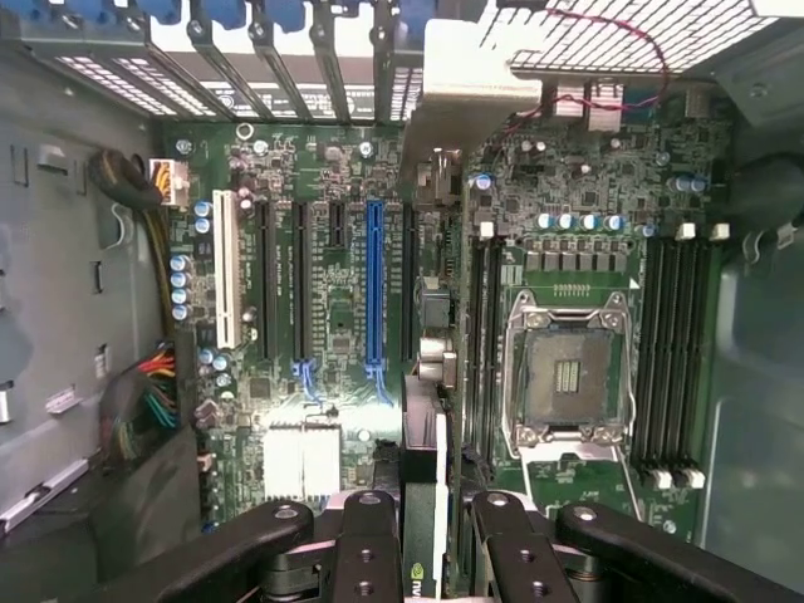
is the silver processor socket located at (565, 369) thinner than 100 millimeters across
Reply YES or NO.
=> YES
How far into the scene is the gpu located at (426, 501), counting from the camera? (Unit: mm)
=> 122
